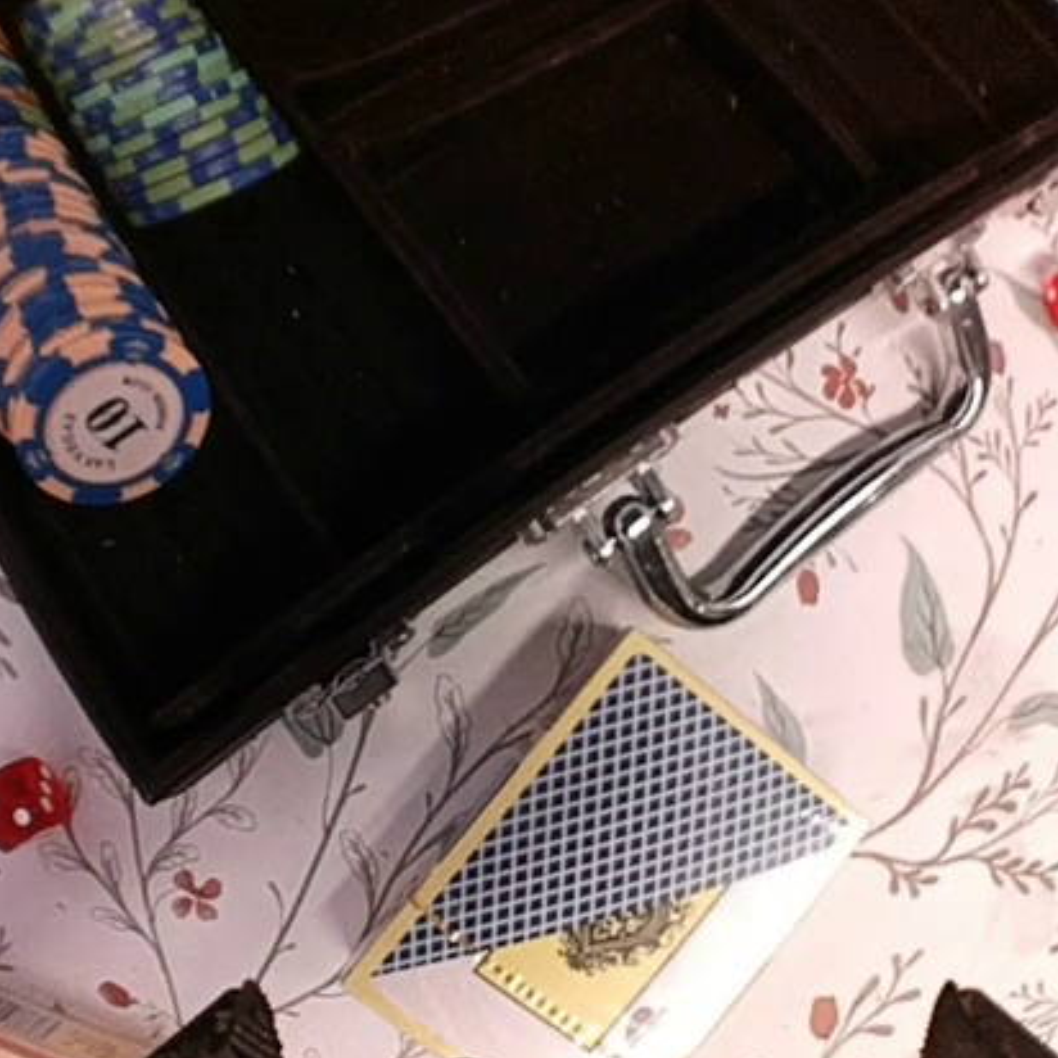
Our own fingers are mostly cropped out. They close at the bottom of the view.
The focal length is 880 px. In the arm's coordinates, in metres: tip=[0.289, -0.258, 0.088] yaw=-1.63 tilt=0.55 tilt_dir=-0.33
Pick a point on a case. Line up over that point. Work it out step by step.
Case: pixel (561, 214)
Going straight down, the gripper lands at: (547, 906)
Offset right in the image ≈ 0.004 m
Offset up in the image ≈ 0.147 m
Image right, in the arm's axes = (cos(yaw), sin(yaw)) = (cos(-1.63), sin(-1.63)) = (-0.059, -0.998)
Image up, in the arm's axes = (-sin(yaw), cos(yaw)) = (0.998, -0.059)
Move = offset right · image right + offset up · image up = 0.004 · (-0.059, -0.998) + 0.147 · (0.998, -0.059) = (0.146, -0.013) m
New position = tip + move = (0.289, -0.258) + (0.146, -0.013) = (0.435, -0.271) m
Distance to move = √(0.146² + (-0.013)²) = 0.147 m
Lined up to begin with (within 0.02 m)? 0.147 ≥ 0.02, so no
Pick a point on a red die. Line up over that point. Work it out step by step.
Red die: pixel (24, 799)
Going straight down, the gripper lands at: (547, 906)
Offset right in the image ≈ -0.107 m
Offset up in the image ≈ 0.018 m
Image right, in the arm's axes = (cos(yaw), sin(yaw)) = (cos(-1.63), sin(-1.63)) = (-0.059, -0.998)
Image up, in the arm's axes = (-sin(yaw), cos(yaw)) = (0.998, -0.059)
Move = offset right · image right + offset up · image up = -0.107 · (-0.059, -0.998) + 0.018 · (0.998, -0.059) = (0.024, 0.106) m
New position = tip + move = (0.289, -0.258) + (0.024, 0.106) = (0.313, -0.152) m
Distance to move = √(0.024² + 0.106²) = 0.109 m
Lined up to begin with (within 0.02 m)? 0.109 ≥ 0.02, so no
